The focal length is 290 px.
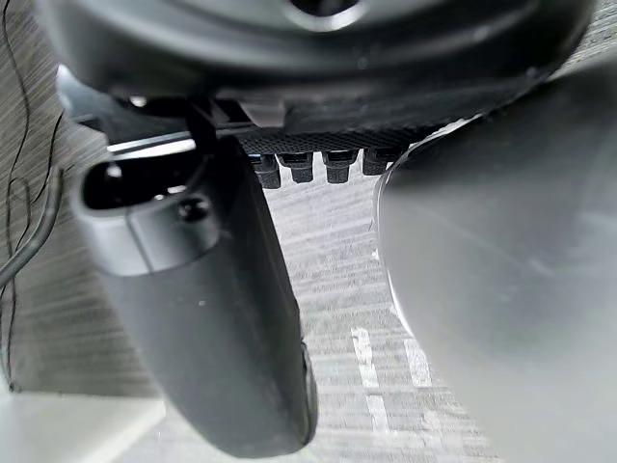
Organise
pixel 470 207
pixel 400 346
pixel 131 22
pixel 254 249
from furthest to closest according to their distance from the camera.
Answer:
pixel 400 346 → pixel 470 207 → pixel 254 249 → pixel 131 22

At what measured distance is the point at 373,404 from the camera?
0.738 m

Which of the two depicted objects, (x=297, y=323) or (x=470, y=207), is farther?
(x=470, y=207)

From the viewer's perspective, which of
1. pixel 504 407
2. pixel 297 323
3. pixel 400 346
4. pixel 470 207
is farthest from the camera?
pixel 400 346

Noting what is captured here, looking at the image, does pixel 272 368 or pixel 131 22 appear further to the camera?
pixel 272 368

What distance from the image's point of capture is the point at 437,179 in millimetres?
91

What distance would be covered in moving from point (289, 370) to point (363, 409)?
801 millimetres

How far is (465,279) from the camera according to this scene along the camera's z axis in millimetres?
130

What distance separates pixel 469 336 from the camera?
0.462 ft

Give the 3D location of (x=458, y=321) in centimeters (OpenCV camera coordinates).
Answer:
(7.1, 4.2, 14.1)

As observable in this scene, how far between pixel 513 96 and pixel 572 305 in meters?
0.089

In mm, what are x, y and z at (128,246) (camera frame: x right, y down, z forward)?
(-32, 2, 50)

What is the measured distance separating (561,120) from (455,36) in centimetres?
7.3

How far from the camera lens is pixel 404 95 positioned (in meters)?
0.056

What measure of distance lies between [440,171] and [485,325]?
0.276 ft

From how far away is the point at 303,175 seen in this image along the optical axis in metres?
0.140

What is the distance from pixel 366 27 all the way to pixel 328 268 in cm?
67.1

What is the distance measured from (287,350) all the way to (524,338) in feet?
0.354

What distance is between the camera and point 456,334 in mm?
145

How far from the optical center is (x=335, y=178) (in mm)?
154

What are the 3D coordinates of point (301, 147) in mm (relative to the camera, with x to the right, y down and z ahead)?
(-4, -29, 95)

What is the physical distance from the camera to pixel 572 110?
0.089 meters

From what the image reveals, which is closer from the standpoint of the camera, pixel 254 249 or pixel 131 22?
pixel 131 22
